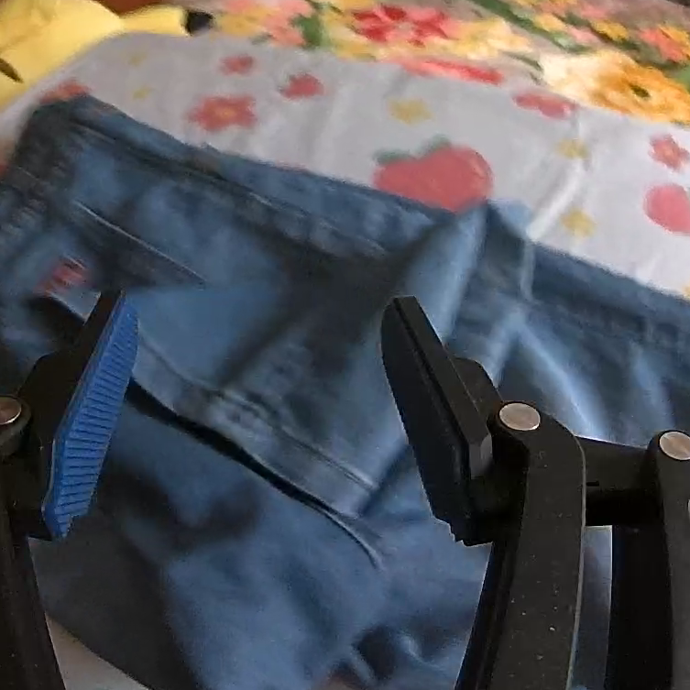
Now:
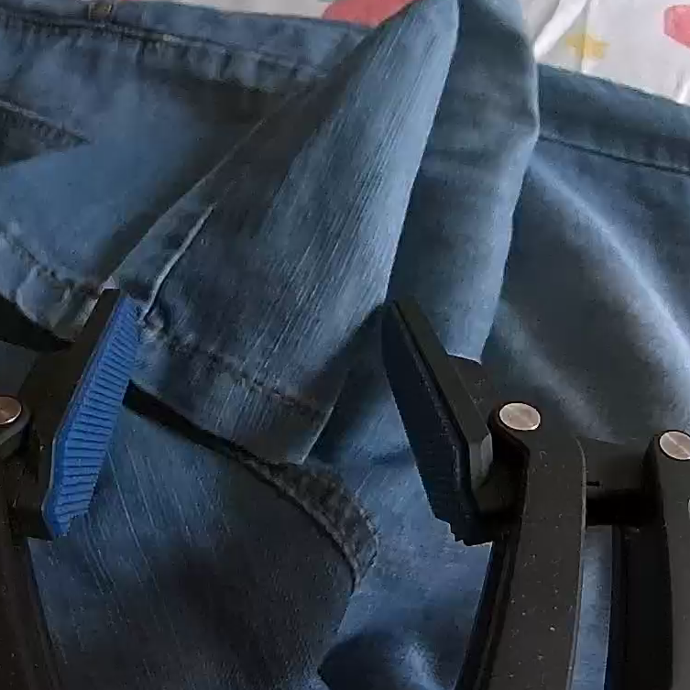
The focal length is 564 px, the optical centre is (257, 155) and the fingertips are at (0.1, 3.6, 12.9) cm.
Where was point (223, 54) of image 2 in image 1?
[303, 220]
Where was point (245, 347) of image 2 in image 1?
[329, 442]
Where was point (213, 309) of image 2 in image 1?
[305, 414]
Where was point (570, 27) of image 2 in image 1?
[567, 206]
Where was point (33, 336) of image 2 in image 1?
[168, 417]
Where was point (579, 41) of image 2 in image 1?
[572, 219]
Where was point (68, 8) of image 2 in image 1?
[174, 154]
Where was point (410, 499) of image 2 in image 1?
[422, 540]
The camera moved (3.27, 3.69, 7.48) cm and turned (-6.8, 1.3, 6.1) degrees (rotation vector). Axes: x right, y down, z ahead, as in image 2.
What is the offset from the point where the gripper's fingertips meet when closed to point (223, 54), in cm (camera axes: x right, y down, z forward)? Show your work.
Same point in image 1: (303, 220)
Lens distortion: small
With the camera's turn undone = (303, 220) rotated by (6.8, -1.3, -6.1) degrees = (293, 148)
Disparity in y = 148 - 54 = 94 px
Pixels from centre = 148 - 155 = -7 px
Depth = (focal length · move down - pixels from centre · move ahead) / disparity = (564 · 3.69 - (-7) · 7.48) / 94 = (2081.16 - (-52.36)) / 94 = 2133.52 / 94 = 22.7 cm
Right of the camera = (x - centre x) · depth / focal length = (223 - 257) · 22.7 / 564 = -1.4 cm
Down from the camera = (y - centre y) · depth / focal length = (54 - 155) · 22.7 / 564 = -4.1 cm
Offset = (right, down, depth) - fingertips = (-1.4, -4.1, 22.7) - (0.1, 3.6, 12.9) = (-1.5, -7.7, 9.8) cm
Between the fingers? no
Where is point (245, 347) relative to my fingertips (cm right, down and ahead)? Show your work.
Same point in image 1: (329, 442)
Lens distortion: too large to triangulate
Depth by eye ≈ 11.3 cm
Right of the camera ≈ -0.3 cm
Down from the camera ≈ 4.0 cm
Offset = (right, down, depth) - fingertips = (-0.3, 4.0, 11.3) - (0.1, 3.6, 12.9) = (-0.4, 0.4, -1.6) cm
Between the fingers? yes
